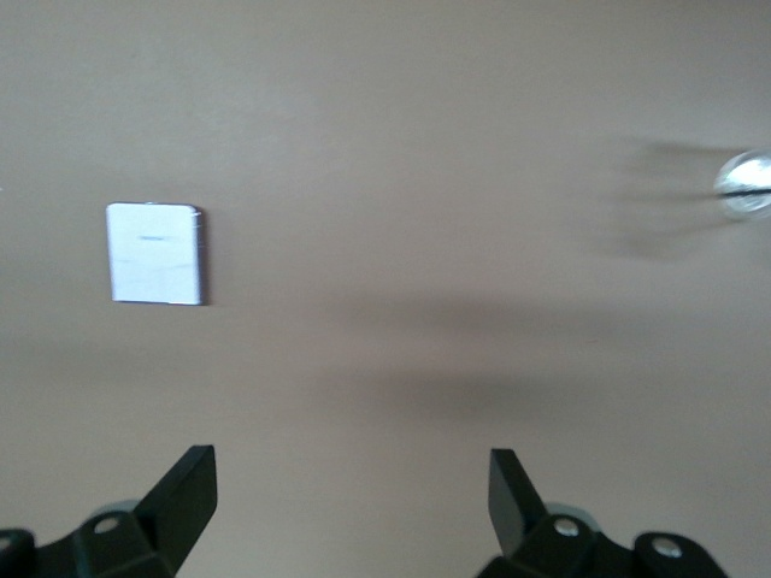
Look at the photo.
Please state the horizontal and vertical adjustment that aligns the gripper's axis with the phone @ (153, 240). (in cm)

left: 18.4 / up: 7.6

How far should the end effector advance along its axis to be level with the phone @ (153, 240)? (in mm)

236

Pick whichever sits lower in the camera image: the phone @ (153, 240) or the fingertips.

the fingertips

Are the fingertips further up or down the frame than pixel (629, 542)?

up

